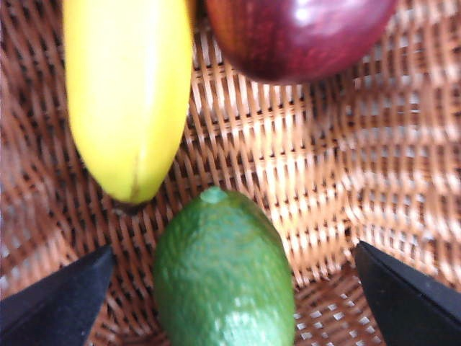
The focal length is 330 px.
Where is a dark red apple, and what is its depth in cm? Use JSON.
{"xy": [300, 32], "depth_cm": 9.5}
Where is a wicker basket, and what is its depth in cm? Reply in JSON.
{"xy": [302, 187], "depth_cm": 16.5}
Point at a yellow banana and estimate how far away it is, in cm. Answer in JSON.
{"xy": [127, 93], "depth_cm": 10.4}
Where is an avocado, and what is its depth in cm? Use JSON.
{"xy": [224, 272], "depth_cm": 10.9}
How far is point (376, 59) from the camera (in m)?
0.131
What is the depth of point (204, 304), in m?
0.107
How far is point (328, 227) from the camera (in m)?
0.172
